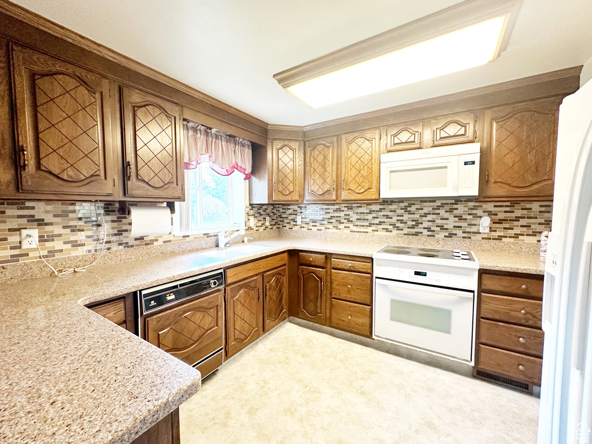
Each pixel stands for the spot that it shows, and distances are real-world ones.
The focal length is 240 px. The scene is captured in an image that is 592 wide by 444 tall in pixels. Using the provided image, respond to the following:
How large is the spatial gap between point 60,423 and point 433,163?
2468mm

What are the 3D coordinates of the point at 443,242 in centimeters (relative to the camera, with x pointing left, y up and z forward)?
(-144, -20, 238)

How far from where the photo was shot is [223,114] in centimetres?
226

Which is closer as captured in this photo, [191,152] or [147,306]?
[147,306]

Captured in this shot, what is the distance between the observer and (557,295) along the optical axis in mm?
824

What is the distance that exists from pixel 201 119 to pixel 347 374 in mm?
2382

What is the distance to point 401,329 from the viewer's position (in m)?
2.09

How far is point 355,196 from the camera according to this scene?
8.37 ft

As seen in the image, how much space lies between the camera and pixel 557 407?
2.64 ft

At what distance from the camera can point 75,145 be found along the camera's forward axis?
1.35 meters

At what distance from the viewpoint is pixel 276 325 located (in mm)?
2518

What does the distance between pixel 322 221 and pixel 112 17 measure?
2.46 meters

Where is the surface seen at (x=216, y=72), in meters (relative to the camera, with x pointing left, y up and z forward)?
(0.56, 1.05, 1.71)

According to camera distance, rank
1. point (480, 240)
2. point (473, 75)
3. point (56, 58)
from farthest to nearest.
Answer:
point (480, 240), point (473, 75), point (56, 58)

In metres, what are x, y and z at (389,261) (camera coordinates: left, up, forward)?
(-0.82, -0.35, 2.12)

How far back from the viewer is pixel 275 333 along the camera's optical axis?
98.7 inches

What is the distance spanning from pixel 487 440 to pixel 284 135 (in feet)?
9.61

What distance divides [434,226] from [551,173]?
90 cm

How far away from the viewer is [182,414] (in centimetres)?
152

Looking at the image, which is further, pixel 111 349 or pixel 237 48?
pixel 237 48

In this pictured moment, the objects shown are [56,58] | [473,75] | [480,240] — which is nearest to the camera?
[56,58]

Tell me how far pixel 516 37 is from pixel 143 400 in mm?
2284

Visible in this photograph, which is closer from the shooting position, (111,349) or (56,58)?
(111,349)
